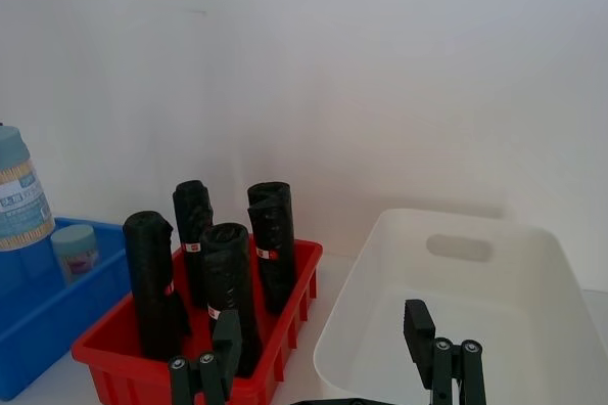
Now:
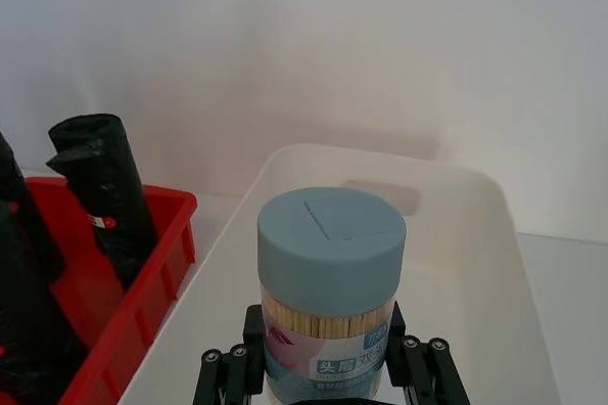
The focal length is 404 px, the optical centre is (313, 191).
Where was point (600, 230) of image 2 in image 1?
out of view
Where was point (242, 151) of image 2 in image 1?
[348, 219]
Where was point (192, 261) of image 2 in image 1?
[314, 297]
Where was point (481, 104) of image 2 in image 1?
[536, 180]
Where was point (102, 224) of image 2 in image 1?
[267, 256]
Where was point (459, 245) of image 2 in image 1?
[528, 287]
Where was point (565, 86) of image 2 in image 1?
[600, 165]
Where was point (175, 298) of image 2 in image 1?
[306, 319]
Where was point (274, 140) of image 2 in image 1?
[373, 210]
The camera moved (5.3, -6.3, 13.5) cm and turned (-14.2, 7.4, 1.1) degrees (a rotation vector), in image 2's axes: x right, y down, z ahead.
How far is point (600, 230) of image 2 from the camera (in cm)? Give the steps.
In image 1: out of view, so can't triangulate
Depth by eye ≈ 42.4 cm
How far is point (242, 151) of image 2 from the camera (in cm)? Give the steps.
In image 1: (348, 219)
Lens distortion: small
Corrected for the turn = (348, 219) rotated by (14.2, -7.4, -1.1) degrees = (295, 118)
Parallax in x = 295 - 242 = 53 px
Pixels from centre = 295 - 313 = -18 px
Depth = (focal length · move right - pixels from centre · move ahead) / parallax = (404 · 5.3 - (-18) · 13.5) / 53 = (2141.2 - (-243)) / 53 = 2384.2 / 53 = 45.0 cm
